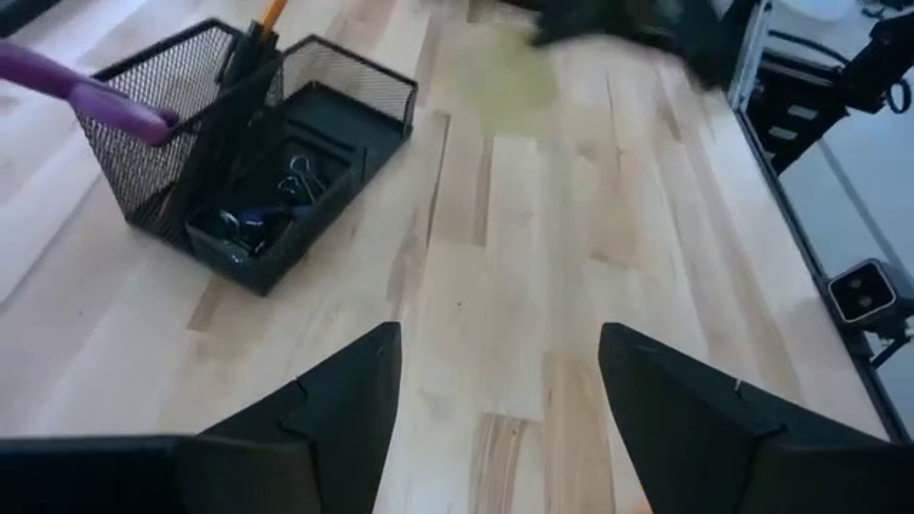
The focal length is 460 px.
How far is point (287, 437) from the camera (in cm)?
5.7
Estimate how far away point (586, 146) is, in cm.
48.8
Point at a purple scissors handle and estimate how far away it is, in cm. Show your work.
Location: (30, 70)
Opposite edges: (77, 110), (91, 78)
Span in the image = sqrt((91 - 77)^2 + (110 - 78)^2) = 35 px
True span: about 1.8 cm
Depth = focal length * true span / span in the image = 460 * 1.8 / 35 = 23.7 cm
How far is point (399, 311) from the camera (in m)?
0.321
